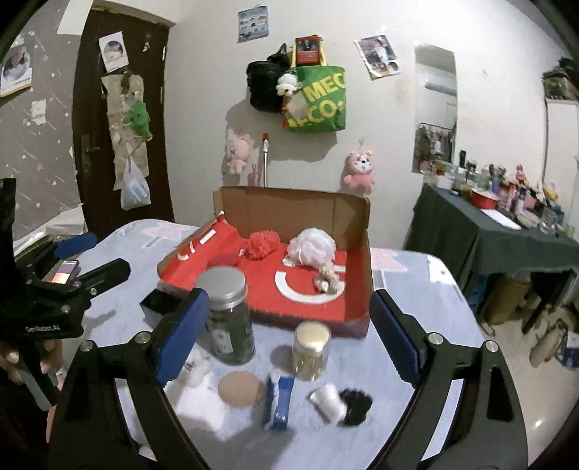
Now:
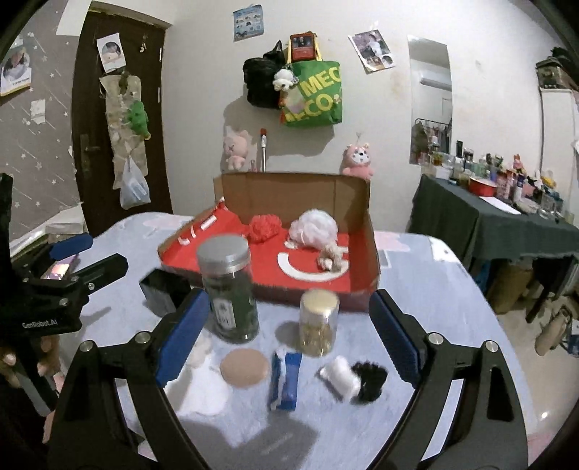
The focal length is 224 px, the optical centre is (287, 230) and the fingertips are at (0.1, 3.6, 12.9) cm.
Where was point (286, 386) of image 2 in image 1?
[278, 409]
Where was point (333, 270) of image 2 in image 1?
[329, 292]
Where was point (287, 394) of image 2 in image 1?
[279, 417]
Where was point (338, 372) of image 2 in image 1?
[327, 399]
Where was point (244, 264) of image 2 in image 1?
[242, 299]
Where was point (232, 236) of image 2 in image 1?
[230, 268]
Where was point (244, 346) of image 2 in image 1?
[241, 368]
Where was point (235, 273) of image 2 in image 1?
[233, 308]
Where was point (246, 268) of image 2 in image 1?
[244, 300]
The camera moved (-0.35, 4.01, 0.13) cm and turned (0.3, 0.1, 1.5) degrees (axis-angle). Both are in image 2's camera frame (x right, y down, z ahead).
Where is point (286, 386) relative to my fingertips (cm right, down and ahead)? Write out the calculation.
Match in image 1: (278, 409)
Lens distortion: too large to triangulate
Depth by eye ≈ 18.3 cm
Right of the camera ≈ -0.1 cm
Down from the camera ≈ 15.4 cm
From the fingertips = (right, down, depth) − fingertips = (-0.1, 15.4, 18.3) − (0.1, 3.6, 12.9) = (-0.2, 11.8, 5.4) cm
If I closed now, would that point be between the fingertips? no
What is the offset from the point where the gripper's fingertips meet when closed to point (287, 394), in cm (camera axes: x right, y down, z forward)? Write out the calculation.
Match in image 1: (279, 417)
Lens distortion: too large to triangulate
Depth by eye ≈ 17.4 cm
Right of the camera ≈ 0.0 cm
Down from the camera ≈ 15.9 cm
From the fingertips = (right, down, depth) − fingertips = (0.0, 15.9, 17.4) − (0.1, 3.6, 12.9) = (-0.1, 12.3, 4.5) cm
If I closed now, would that point be between the fingertips? no
